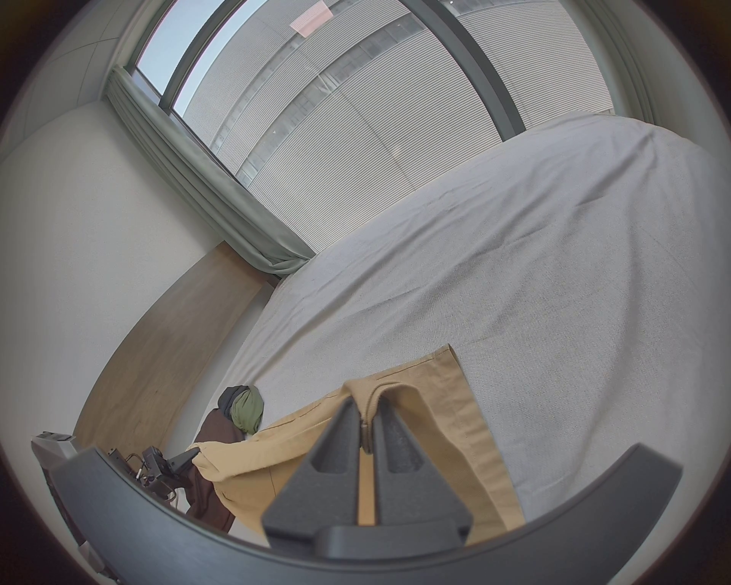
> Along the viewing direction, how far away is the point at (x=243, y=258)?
114.7 centimetres
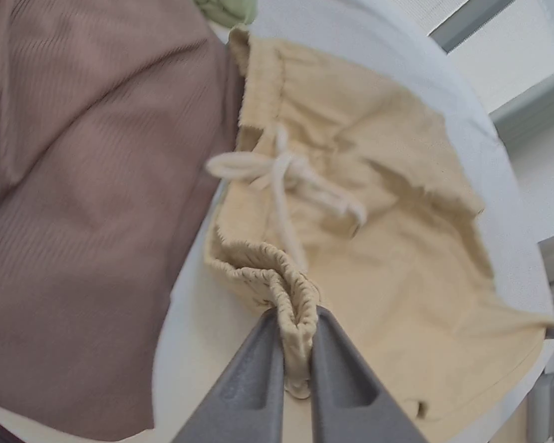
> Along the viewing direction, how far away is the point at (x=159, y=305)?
12.9 centimetres
